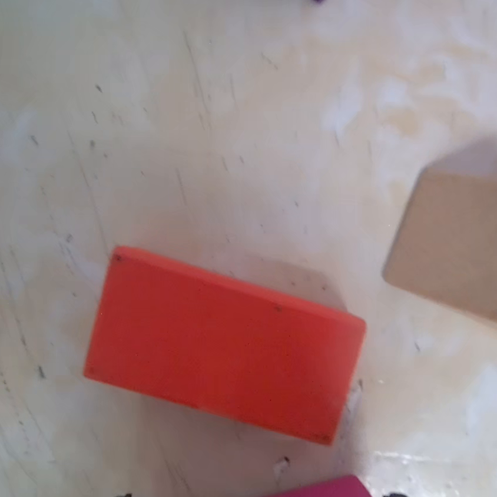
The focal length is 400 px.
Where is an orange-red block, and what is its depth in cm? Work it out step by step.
Pixel: (206, 341)
Edge pixels: (99, 309), (350, 380)
Size in the image = sqrt((350 - 99)**2 + (380 - 309)**2) = 261 px
Physical size ~ 5.9 cm
Depth = focal length * physical size / size in the image = 400 * 5.9 / 261 = 9.0 cm
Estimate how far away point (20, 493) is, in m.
0.106
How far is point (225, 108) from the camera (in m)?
0.100
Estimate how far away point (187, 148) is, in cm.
10.0
